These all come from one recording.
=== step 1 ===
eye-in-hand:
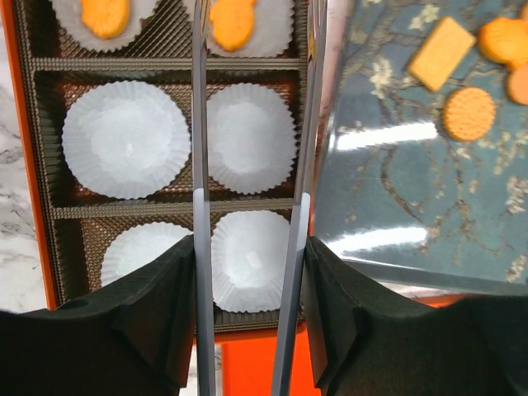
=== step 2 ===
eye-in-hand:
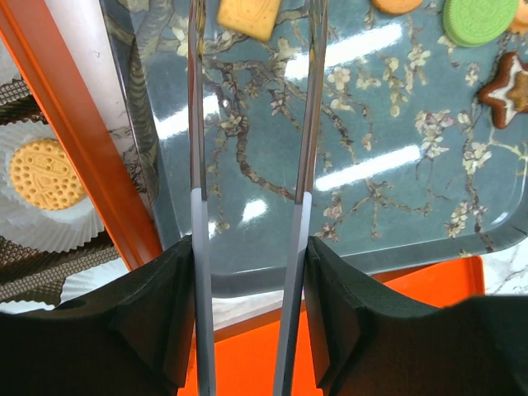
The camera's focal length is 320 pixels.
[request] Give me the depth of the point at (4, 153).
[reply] approx. 20.9 centimeters
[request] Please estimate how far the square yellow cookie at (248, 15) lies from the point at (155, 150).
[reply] approx. 10.6 centimeters
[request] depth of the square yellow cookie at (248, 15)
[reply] approx. 19.8 centimeters
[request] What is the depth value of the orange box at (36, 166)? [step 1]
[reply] approx. 22.5 centimeters
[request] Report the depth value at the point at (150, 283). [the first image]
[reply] approx. 8.9 centimeters
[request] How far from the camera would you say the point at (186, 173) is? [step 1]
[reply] approx. 27.6 centimeters
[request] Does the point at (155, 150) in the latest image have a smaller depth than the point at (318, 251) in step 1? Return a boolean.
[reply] false
